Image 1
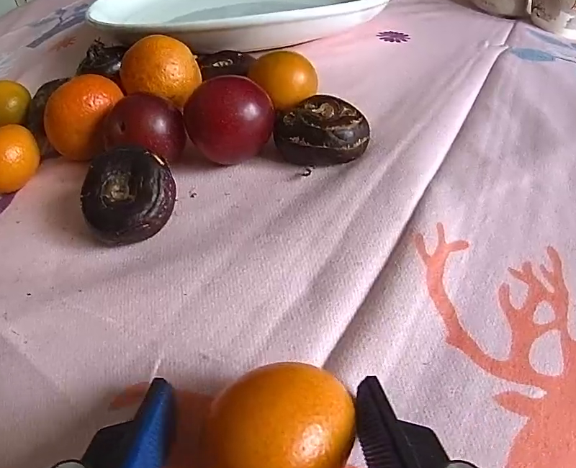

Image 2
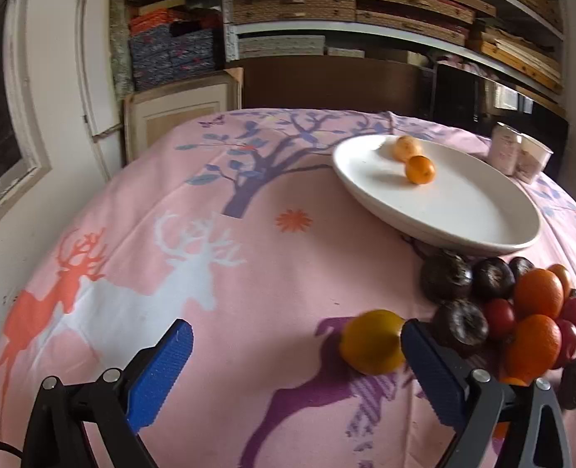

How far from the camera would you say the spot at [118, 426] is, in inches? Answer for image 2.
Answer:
About 1.6 in.
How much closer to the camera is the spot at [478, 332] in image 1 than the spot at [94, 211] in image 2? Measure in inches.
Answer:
4.5 in.
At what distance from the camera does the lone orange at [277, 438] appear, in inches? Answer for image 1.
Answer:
About 3.5 in.
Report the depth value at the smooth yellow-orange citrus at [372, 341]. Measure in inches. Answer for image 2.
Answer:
About 4.5 in.
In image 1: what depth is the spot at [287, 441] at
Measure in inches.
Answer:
About 3.5 in.
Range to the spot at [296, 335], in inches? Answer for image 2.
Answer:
About 5.8 in.
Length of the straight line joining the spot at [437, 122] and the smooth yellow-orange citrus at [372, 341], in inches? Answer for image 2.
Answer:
About 45.7 in.
